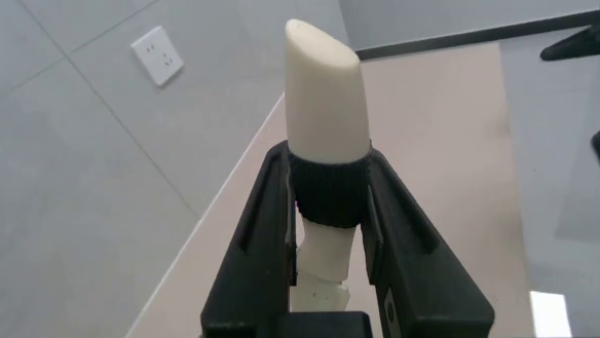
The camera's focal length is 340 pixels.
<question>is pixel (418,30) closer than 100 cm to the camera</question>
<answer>No</answer>
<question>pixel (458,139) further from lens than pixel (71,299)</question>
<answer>Yes</answer>
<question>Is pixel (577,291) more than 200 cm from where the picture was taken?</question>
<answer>No</answer>
